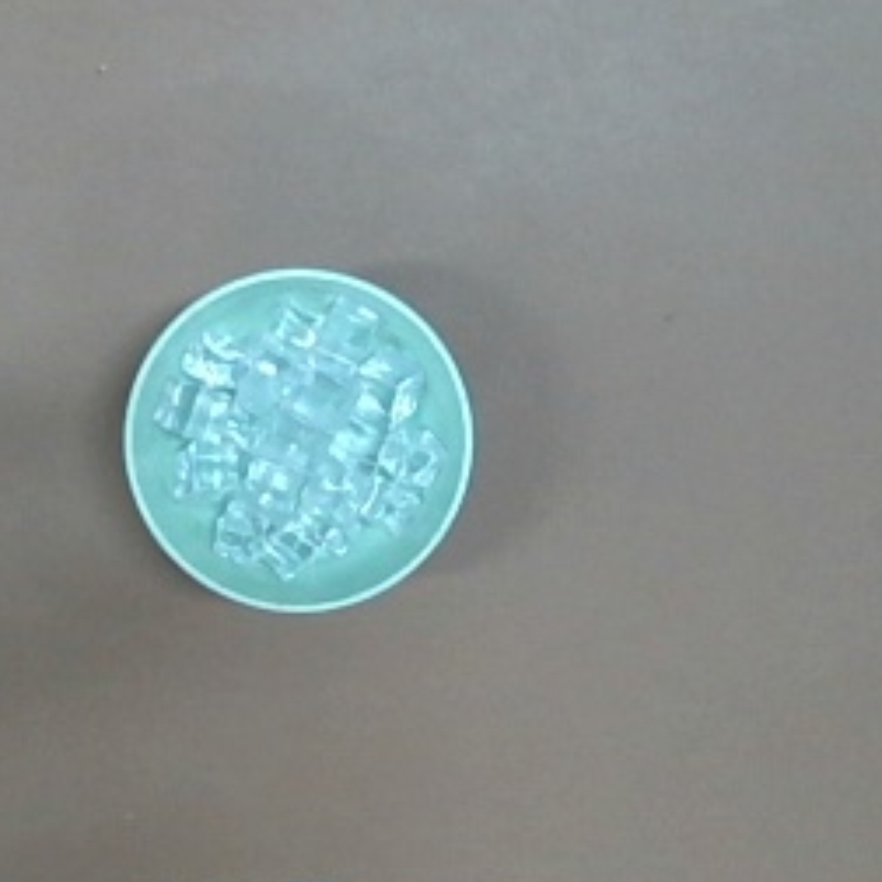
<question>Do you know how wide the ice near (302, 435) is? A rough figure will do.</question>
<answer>Approx. 108 millimeters</answer>
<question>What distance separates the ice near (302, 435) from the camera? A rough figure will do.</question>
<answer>Approx. 545 millimeters</answer>
